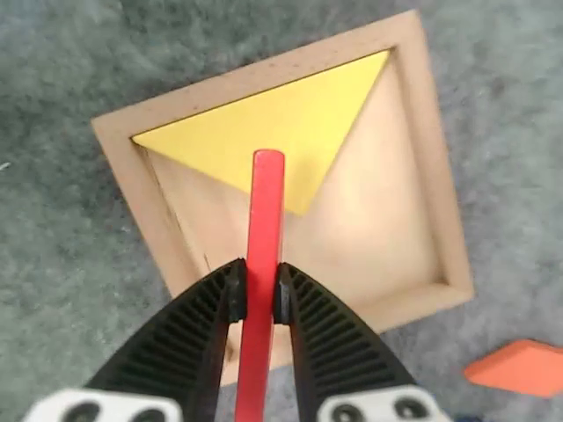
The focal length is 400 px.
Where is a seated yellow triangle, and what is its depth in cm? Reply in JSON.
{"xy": [290, 123], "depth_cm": 14.4}
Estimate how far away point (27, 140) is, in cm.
14.5
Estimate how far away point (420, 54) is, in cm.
14.4
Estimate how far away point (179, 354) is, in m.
0.087
